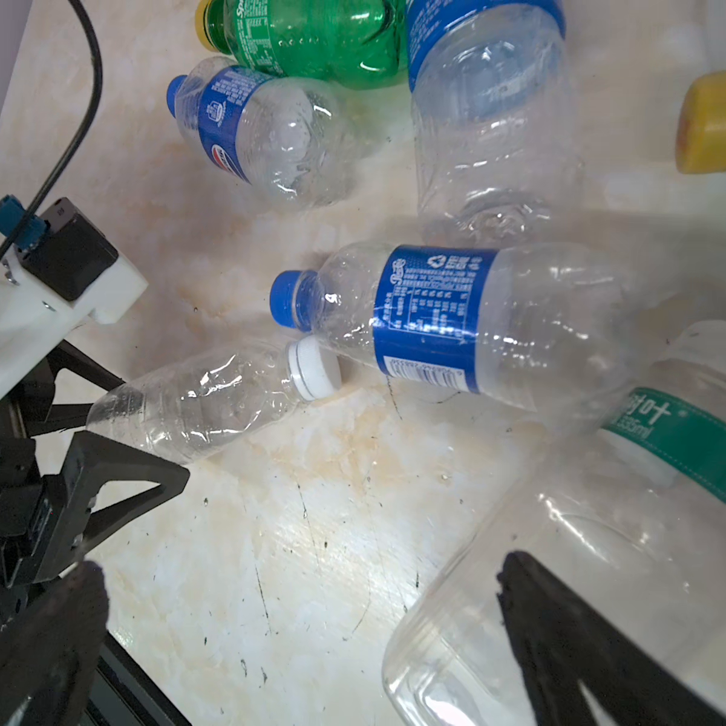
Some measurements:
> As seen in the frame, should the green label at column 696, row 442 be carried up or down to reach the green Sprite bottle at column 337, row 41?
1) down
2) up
2
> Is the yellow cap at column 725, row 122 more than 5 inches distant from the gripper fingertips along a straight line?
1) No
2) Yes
2
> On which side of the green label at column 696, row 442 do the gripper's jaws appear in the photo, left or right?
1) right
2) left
2
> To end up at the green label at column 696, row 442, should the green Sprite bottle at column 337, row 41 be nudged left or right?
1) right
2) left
1
